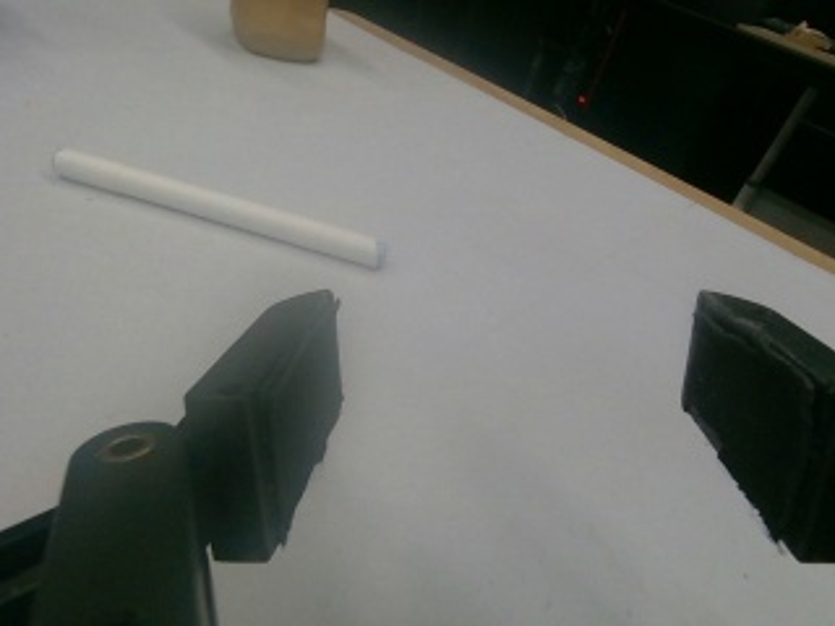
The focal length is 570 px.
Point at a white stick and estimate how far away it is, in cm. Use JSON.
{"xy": [264, 220], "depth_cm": 24.3}
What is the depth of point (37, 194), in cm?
23.1
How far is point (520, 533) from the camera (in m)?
0.167
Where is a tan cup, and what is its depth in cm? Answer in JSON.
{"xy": [280, 27], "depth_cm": 41.9}
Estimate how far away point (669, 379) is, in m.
0.247
